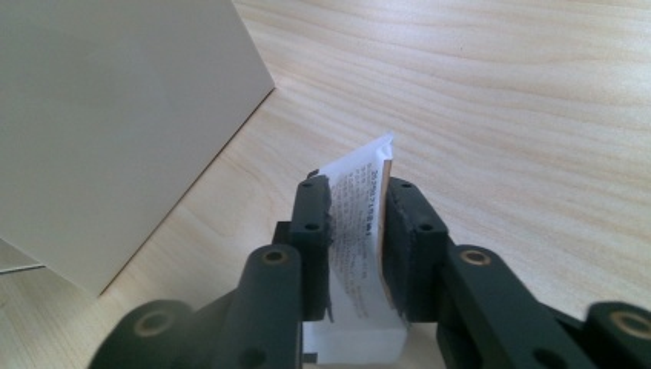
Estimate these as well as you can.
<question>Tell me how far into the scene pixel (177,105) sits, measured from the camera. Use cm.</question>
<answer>13.3 centimetres.</answer>
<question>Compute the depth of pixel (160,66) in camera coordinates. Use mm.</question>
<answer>122 millimetres.</answer>
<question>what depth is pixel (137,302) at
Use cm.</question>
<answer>13.6 centimetres.</answer>
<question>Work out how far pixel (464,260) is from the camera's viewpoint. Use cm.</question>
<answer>6.8 centimetres.</answer>
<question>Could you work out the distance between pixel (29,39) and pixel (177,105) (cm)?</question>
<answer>4.9 centimetres.</answer>
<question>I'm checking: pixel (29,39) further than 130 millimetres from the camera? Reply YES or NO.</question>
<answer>NO.</answer>
